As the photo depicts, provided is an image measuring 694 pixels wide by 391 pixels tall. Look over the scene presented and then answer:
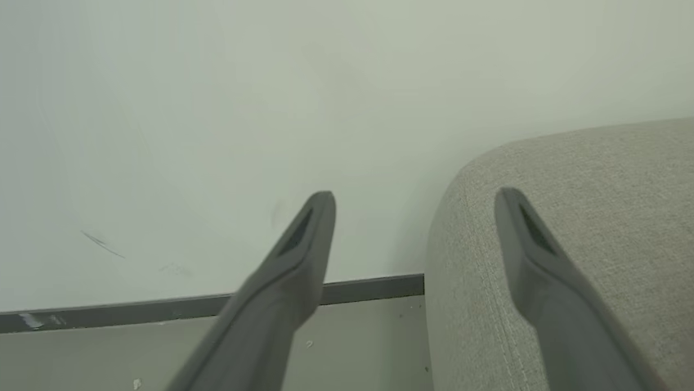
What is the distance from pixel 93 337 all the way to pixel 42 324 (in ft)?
0.332

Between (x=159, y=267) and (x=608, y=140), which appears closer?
(x=608, y=140)

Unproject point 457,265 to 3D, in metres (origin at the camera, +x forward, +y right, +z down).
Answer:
(0.273, 0.076, 0.048)

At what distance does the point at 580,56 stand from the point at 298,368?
1.708ft

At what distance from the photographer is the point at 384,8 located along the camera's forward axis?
14.93 inches

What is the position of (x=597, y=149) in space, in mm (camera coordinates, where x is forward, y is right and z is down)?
(288, 190, -35)

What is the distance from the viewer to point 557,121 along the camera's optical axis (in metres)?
0.432

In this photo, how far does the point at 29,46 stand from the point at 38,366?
0.499 meters

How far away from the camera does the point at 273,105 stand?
1.485 ft

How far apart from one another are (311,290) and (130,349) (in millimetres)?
692

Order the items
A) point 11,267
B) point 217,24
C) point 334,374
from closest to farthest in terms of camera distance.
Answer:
point 217,24
point 334,374
point 11,267

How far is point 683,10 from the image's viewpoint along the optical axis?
348 mm

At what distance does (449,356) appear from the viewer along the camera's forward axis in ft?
0.850

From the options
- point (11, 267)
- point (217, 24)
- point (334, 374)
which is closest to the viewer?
point (217, 24)

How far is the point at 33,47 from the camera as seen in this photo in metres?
0.436

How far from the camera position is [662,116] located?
415 mm

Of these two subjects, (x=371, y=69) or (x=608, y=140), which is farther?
(x=371, y=69)

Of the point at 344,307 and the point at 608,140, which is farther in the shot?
the point at 344,307

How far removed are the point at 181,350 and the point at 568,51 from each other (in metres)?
0.653

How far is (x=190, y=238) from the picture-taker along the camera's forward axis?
1.924 ft

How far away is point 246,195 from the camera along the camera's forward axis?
53.3 centimetres

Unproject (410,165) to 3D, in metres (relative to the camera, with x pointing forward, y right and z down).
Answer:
(0.486, 0.078, -0.036)

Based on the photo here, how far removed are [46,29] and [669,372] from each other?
56.2cm
